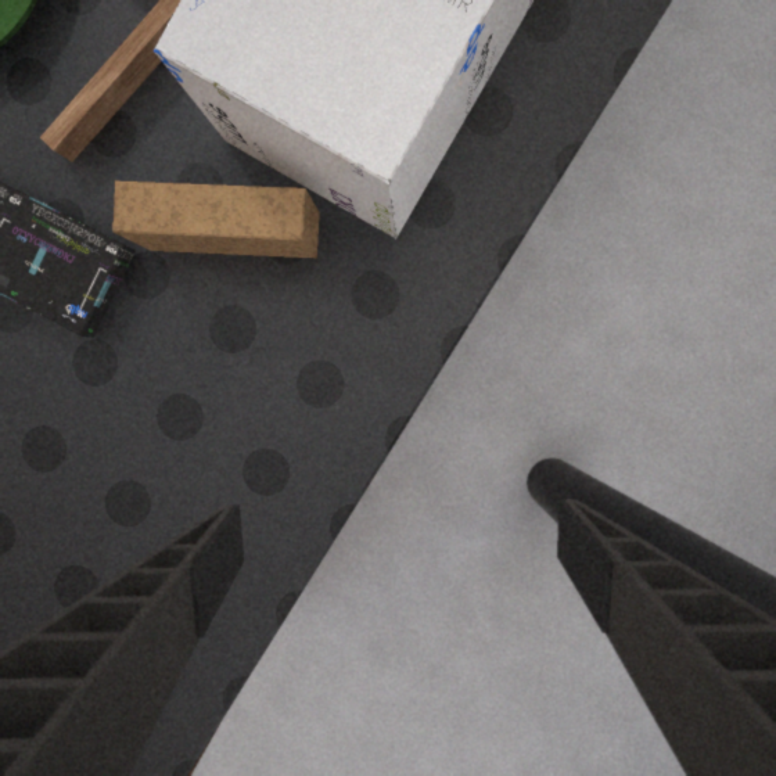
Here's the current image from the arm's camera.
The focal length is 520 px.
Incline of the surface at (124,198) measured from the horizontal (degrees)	0
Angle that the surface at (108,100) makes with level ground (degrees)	89
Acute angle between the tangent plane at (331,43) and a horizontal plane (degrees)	0
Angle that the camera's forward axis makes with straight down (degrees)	3
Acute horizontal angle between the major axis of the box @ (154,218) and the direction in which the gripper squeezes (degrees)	4
